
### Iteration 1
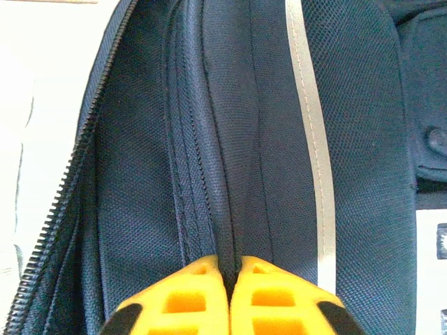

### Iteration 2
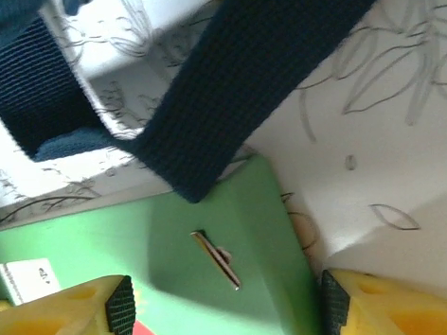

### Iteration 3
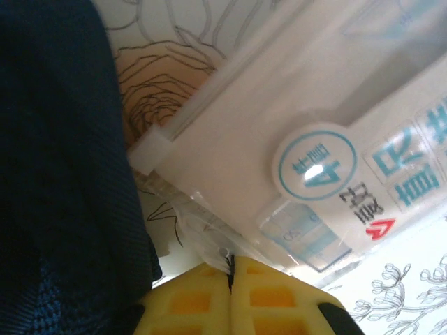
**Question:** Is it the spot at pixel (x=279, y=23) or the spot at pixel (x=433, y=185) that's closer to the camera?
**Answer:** spot at pixel (x=279, y=23)

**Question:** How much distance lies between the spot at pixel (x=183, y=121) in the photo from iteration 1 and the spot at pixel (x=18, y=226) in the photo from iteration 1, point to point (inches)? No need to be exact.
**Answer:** 13

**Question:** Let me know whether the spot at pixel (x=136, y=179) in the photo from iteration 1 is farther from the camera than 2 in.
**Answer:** yes

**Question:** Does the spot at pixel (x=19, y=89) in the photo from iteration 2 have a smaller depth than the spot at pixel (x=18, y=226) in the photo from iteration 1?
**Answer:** yes

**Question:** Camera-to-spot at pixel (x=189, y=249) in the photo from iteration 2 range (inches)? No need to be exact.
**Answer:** 3

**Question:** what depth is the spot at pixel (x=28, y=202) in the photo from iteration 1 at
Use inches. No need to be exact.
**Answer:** 13

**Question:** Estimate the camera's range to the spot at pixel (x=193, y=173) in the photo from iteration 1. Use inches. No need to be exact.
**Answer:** 4

